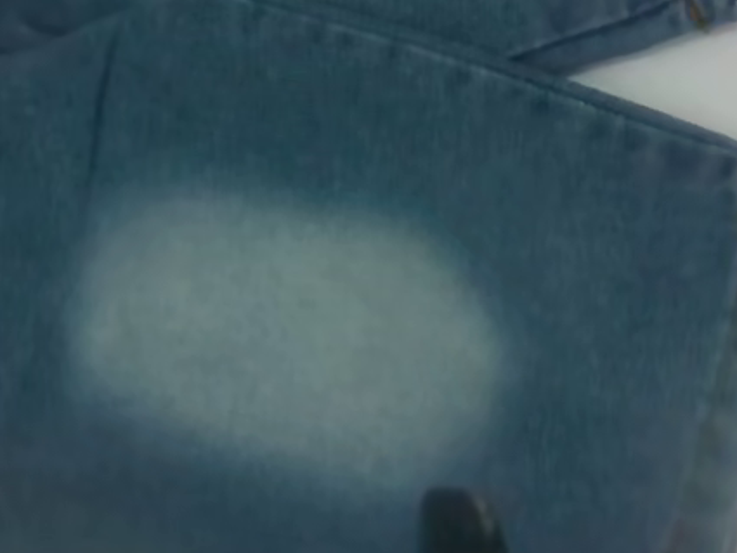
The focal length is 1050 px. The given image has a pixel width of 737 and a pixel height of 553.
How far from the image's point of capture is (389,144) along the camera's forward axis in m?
0.38

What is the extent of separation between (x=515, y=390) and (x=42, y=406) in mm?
181

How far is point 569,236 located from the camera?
1.193 ft

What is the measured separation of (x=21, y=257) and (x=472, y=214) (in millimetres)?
182

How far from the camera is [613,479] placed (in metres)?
0.34

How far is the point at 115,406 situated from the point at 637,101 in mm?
218

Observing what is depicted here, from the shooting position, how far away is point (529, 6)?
388 millimetres

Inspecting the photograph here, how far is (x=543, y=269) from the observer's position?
36.4cm

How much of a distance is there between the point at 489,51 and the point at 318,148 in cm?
7.1

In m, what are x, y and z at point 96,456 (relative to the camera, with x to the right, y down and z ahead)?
(-0.102, 0.068, 0.392)

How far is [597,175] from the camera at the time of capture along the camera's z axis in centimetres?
36.5

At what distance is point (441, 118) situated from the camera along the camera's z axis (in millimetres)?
381

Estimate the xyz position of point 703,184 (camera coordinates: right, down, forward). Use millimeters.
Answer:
(109, -30, 356)

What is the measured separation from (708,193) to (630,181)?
0.96 inches

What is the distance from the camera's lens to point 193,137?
0.41 meters

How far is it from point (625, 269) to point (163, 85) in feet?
0.62

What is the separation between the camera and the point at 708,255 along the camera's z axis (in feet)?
1.15

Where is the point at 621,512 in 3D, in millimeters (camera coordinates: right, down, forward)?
(80, 75, 343)
